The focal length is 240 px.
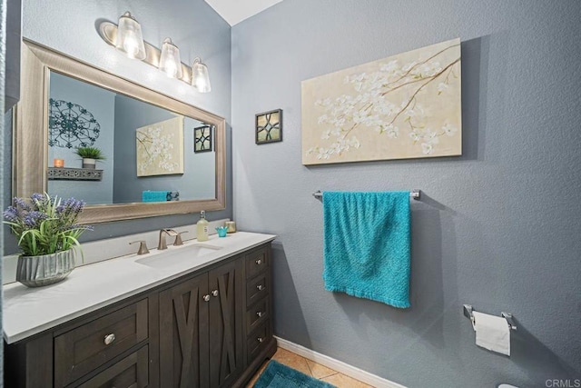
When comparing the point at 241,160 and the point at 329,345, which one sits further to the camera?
the point at 241,160

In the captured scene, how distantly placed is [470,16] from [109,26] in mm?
1869

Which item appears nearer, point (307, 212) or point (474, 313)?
point (474, 313)

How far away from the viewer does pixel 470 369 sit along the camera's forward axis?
3.92 ft

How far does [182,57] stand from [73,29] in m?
0.61

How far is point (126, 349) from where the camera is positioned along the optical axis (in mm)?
877

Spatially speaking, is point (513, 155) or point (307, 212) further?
point (307, 212)

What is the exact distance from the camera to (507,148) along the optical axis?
113 centimetres

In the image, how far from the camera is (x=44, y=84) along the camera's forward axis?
104 cm

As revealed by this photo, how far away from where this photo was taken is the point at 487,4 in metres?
1.17

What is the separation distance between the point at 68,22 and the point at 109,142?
0.56 meters

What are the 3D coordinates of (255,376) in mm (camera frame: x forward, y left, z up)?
(1475, 218, -1139)

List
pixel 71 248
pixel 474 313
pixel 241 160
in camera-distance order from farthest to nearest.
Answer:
pixel 241 160, pixel 474 313, pixel 71 248

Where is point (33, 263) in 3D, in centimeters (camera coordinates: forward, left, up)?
(86, 94, -25)

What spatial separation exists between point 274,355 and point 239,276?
0.75 meters

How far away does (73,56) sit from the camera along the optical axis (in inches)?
44.2

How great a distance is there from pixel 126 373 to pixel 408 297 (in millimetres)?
1314

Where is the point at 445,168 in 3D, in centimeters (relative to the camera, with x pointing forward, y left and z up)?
(125, -82, 13)

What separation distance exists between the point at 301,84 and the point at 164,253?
1388mm

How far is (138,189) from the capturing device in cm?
139

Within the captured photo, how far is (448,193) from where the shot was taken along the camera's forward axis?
1.25 m

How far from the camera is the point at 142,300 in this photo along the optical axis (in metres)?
0.92

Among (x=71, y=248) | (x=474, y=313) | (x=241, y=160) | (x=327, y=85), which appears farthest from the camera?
(x=241, y=160)
